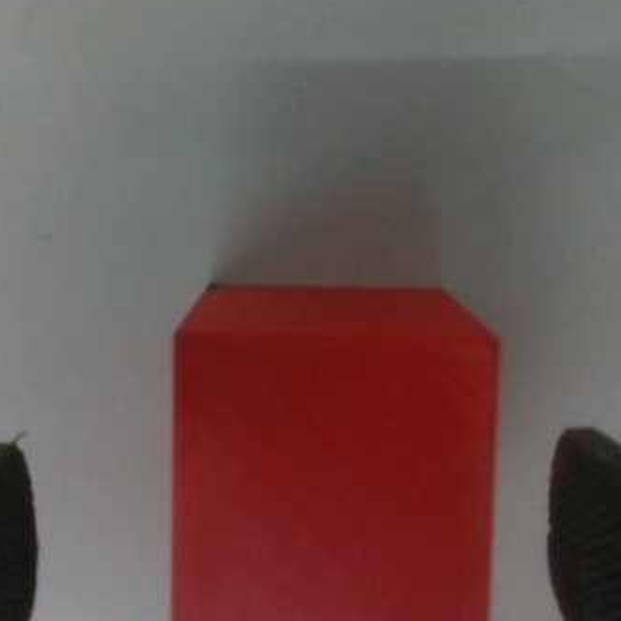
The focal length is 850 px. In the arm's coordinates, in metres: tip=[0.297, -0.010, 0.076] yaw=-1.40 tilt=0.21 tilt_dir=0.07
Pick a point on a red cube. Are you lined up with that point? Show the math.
Red cube: pixel (332, 453)
Spot straight below the gripper: (285, 468)
Error right in the picture ≈ 0.007 m
Error up in the picture ≈ 0.002 m
Picture right, in the arm's axes = (cos(yaw), sin(yaw)) = (cos(-1.40), sin(-1.40)) = (0.170, -0.985)
Picture up, in the arm's axes = (-sin(yaw), cos(yaw)) = (0.985, 0.170)
Move = error right * picture right + error up * picture up = 0.007 * (0.170, -0.985) + 0.002 * (0.985, 0.170) = (0.003, -0.007) m
Goal = tip + move = (0.297, -0.010) + (0.003, -0.007) = (0.300, -0.017) m
Length of the move = sqrt(0.003^2 + (-0.007)^2) = 0.008 m
Lined up (within 0.02 m)? 0.008 < 0.02, so yes
